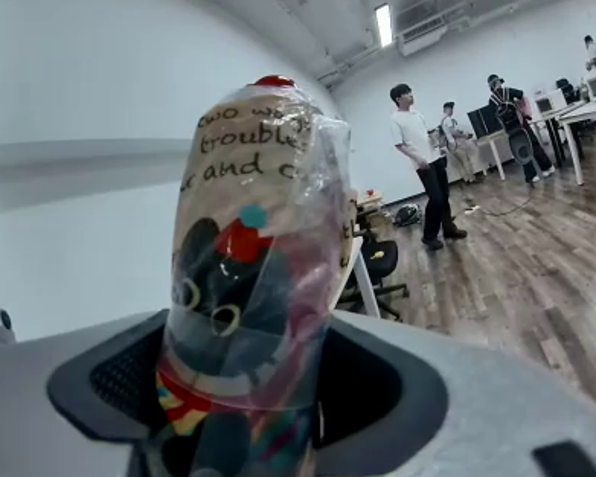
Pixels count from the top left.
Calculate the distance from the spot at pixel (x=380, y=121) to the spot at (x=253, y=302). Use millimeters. 5822 mm
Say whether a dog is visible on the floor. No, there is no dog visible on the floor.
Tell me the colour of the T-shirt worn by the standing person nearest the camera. The T-shirt is white.
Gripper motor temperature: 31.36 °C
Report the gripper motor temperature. The gripper motor temperature is 31.36 °C.
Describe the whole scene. A dark gripper holds an item with colourful cartoon artwork and printed words, covered in clear plastic, close to the camera. Behind it is a bright room with white walls, a wood-look floor, desks and an office chair. Several people are standing in the background on the right.
